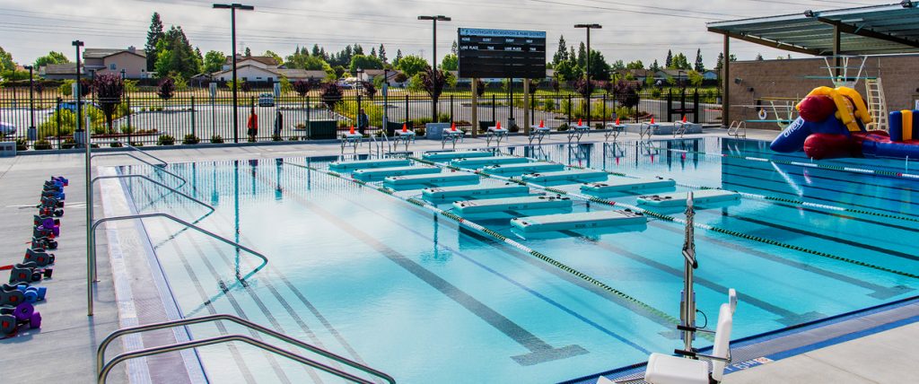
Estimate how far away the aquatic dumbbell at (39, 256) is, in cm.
803.1
